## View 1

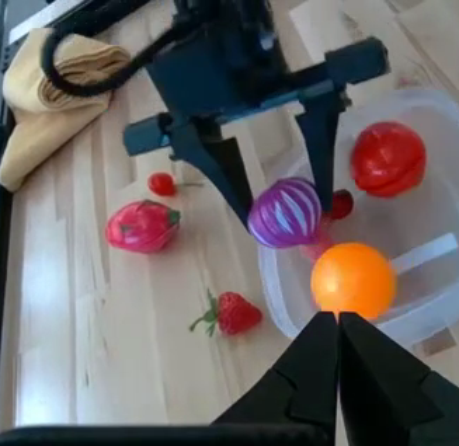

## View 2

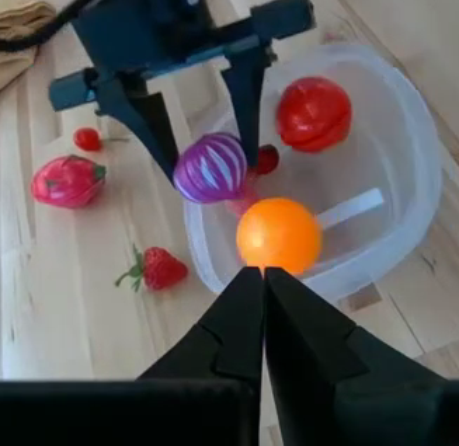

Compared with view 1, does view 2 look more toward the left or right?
right
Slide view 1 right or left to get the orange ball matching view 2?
left
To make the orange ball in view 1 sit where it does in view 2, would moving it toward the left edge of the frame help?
yes
